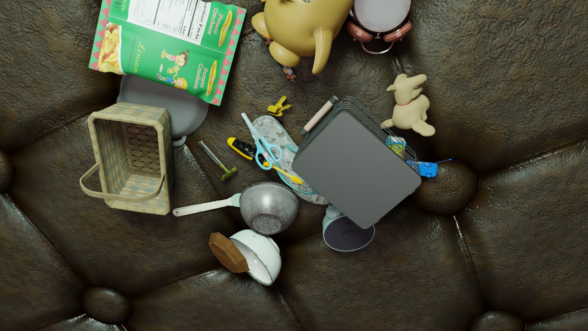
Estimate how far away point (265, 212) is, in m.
0.955
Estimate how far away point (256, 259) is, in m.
1.003
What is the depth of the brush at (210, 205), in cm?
104.2
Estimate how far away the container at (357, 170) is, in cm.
85.9
